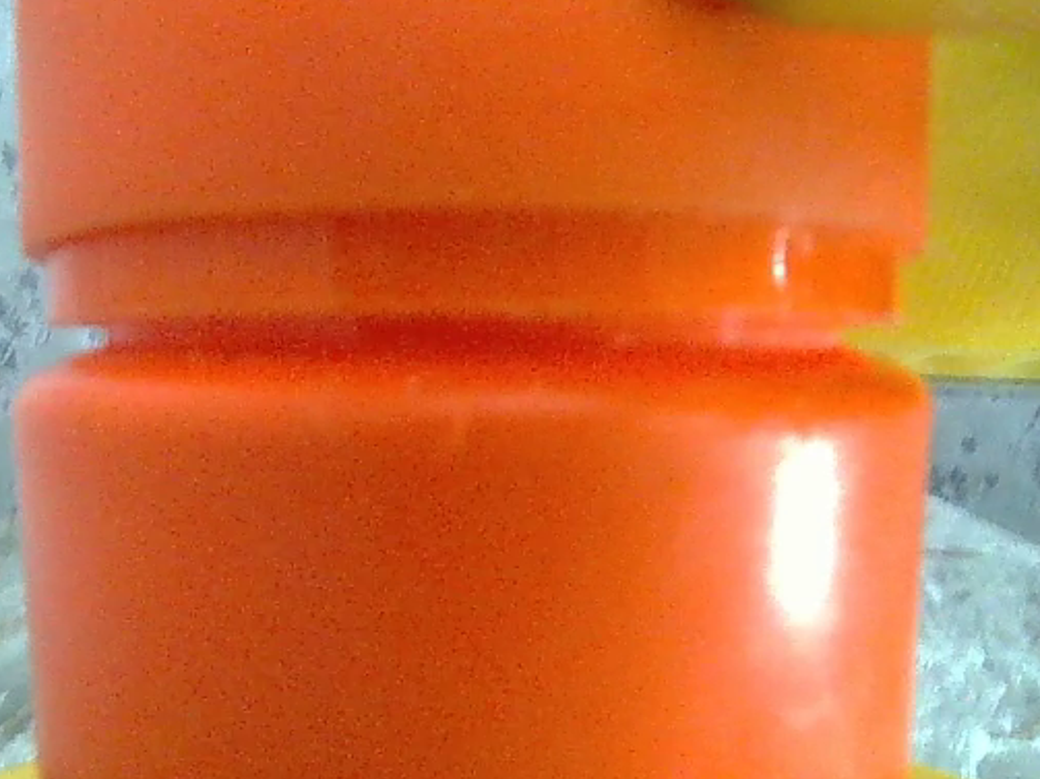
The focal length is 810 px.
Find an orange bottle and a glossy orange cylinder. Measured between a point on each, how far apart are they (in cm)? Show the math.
Orange bottle: pixel (474, 488), depth ≈ 4.3 cm
Glossy orange cylinder: pixel (437, 622), depth ≈ 4.4 cm
Gap in the image plane ≈ 0.8 cm
Depth gap = 4.4 − 4.3 = 0.1 cm
Total distance = √(gap in the image plane² + depth gap²) = √(0.8² + 0.1²) = 0.8 cm
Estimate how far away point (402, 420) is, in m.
0.043
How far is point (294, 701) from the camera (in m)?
0.046
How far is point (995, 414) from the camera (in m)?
0.596
